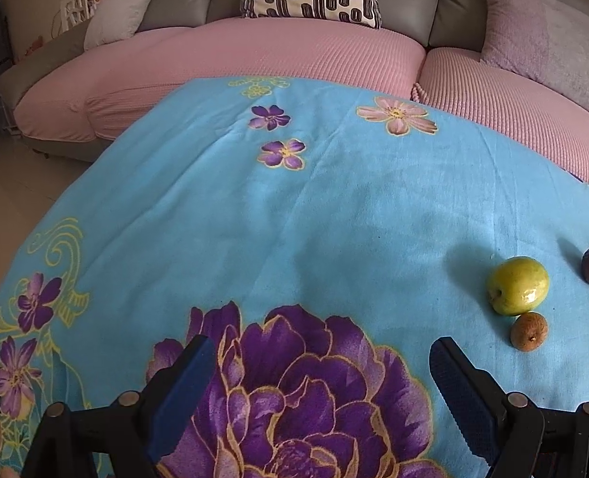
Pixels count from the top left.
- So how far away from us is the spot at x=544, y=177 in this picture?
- About 23.2 cm.
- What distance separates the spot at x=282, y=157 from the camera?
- 23.7 cm or so.
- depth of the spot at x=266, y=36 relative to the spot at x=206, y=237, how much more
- Approximately 30.9 cm.
